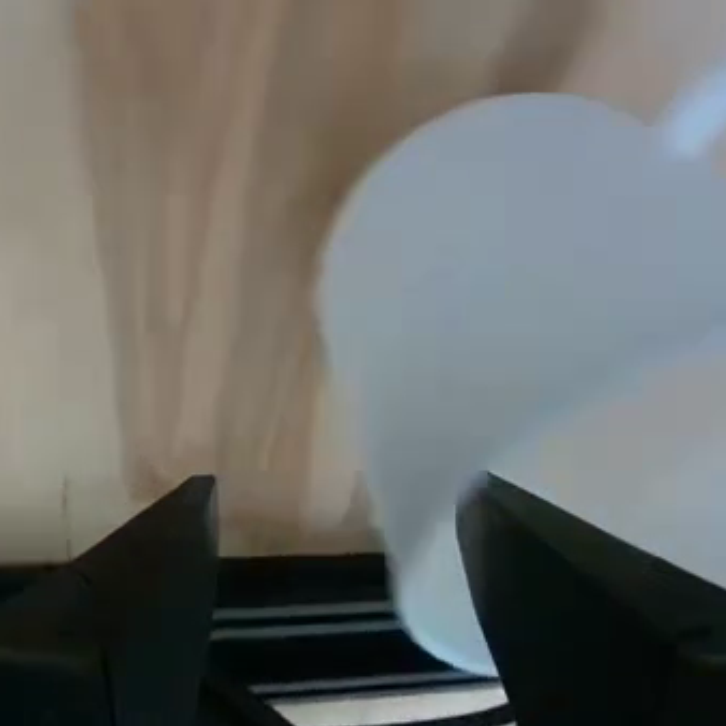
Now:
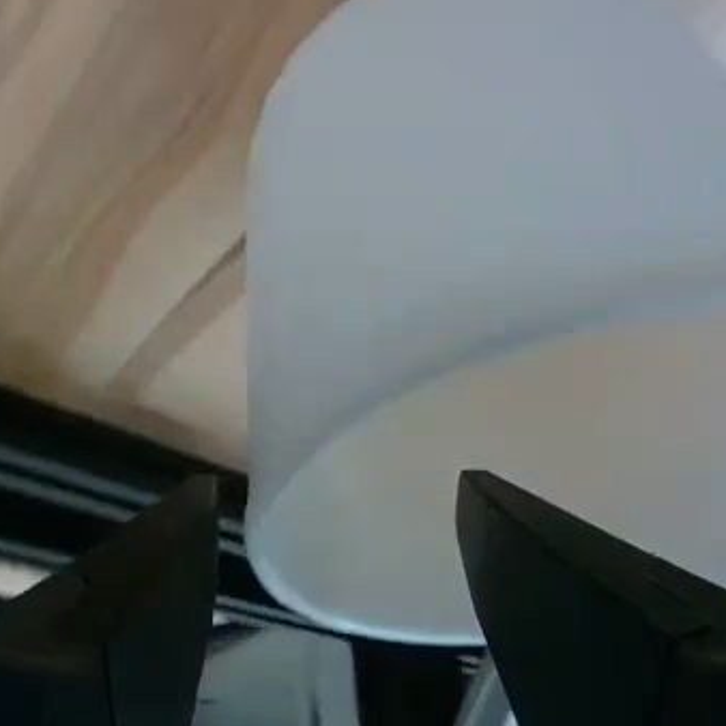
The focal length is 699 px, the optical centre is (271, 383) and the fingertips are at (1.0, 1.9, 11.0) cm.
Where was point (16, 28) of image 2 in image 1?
[181, 320]
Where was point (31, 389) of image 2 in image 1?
[287, 551]
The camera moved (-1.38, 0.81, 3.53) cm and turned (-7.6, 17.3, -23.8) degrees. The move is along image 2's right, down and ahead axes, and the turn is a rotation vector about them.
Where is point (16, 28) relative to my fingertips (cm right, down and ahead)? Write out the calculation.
Match in image 1: (181, 320)
Lens distortion: small
Corrected for the turn = (181, 320) rotated by (7.6, -17.3, 23.8) degrees = (10, 136)
Shift in y = 136 - 28 = 108 px
Pixels from centre = 136 - 383 = -247 px
Depth = (focal length * move down - pixels from centre * move ahead) / shift = (699 * 0.81 - (-247) * 3.53) / 108 = (566.19 - (-871.91)) / 108 = 1438.1 / 108 = 13.3 cm
Right of the camera = (x - centre x) * depth / focal length = (16 - 271) * 13.3 / 699 = -4.9 cm
Down from the camera = (y - centre y) * depth / focal length = (28 - 383) * 13.3 / 699 = -6.8 cm
Offset = (right, down, depth) - fingertips = (-4.9, -6.8, 13.3) - (1.0, 1.9, 11.0) = (-5.9, -8.7, 2.3) cm
Between the fingers? no
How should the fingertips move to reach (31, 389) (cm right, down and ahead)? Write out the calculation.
Match in image 1: (287, 551)
Lens distortion: small
Corrected for the turn = (287, 551) rotated by (7.6, -17.3, 23.8) degrees = (25, 411)
Shift in y = 411 - 389 = 22 px
Pixels from centre = 411 - 383 = 28 px
Depth = (focal length * move down - pixels from centre * move ahead) / shift = (699 * 0.81 - 28 * 3.53) / 22 = (566.19 - 98.84) / 22 = 467.35 / 22 = 21.2 cm
Right of the camera = (x - centre x) * depth / focal length = (31 - 271) * 21.2 / 699 = -7.3 cm
Down from the camera = (y - centre y) * depth / focal length = (389 - 383) * 21.2 / 699 = 0.2 cm
Offset = (right, down, depth) - fingertips = (-7.3, 0.2, 21.2) - (1.0, 1.9, 11.0) = (-8.3, -1.7, 10.2) cm
Between the fingers? no
